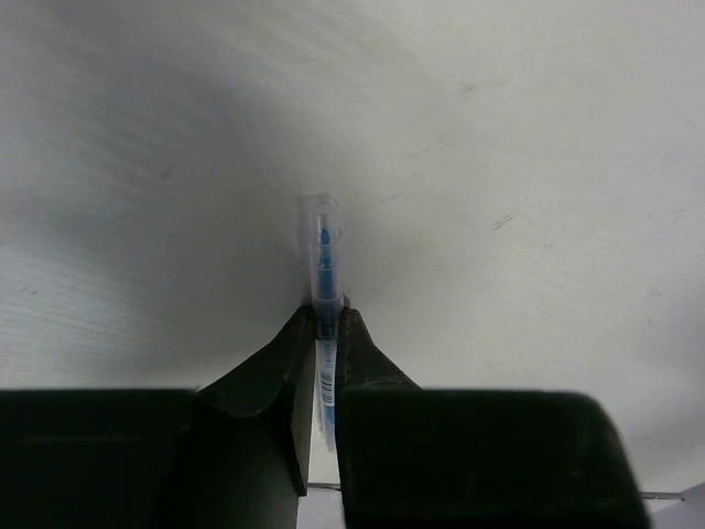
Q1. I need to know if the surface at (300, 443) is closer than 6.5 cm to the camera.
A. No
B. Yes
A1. A

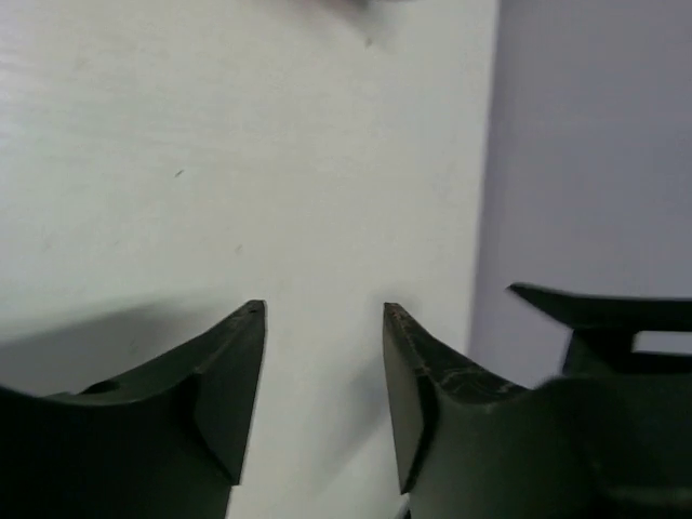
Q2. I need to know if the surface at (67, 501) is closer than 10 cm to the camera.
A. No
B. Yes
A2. B

